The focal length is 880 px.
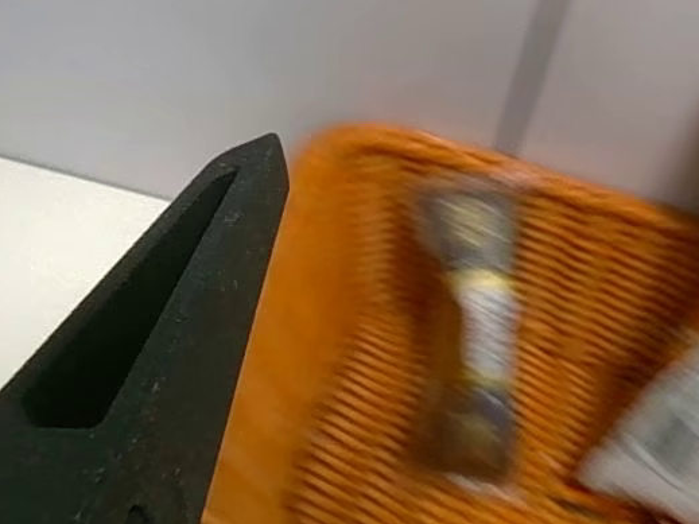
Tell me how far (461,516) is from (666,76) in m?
0.193

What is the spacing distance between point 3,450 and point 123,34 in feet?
1.084

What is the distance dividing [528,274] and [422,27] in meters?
0.121

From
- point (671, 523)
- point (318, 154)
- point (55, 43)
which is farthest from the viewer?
point (55, 43)

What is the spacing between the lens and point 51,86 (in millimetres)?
423

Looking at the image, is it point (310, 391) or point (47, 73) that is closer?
point (310, 391)

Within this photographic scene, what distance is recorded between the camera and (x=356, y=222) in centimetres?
39.2

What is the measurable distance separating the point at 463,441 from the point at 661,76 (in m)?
0.162

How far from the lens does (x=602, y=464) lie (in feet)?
1.110

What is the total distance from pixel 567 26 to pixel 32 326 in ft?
0.851

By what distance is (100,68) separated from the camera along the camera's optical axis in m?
0.406

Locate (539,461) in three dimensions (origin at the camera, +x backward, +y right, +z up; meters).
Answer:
(-0.371, 0.081, -0.085)

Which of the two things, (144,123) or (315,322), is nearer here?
(315,322)

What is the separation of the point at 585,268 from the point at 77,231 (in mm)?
239

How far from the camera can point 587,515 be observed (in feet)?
1.167

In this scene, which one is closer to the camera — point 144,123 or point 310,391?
point 310,391

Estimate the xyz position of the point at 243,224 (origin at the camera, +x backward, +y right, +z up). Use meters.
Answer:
(-0.113, -0.012, 0.005)

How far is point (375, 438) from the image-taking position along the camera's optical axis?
0.372 m

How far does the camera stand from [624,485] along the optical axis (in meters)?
0.330

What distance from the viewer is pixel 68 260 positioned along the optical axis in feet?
1.428

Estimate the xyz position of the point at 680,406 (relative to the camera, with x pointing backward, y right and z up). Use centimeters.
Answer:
(-31.6, 12.4, -5.5)

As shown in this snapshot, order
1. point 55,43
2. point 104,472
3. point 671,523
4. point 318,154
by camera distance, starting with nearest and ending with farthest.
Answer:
point 104,472 < point 671,523 < point 318,154 < point 55,43

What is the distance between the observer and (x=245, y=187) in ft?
0.382
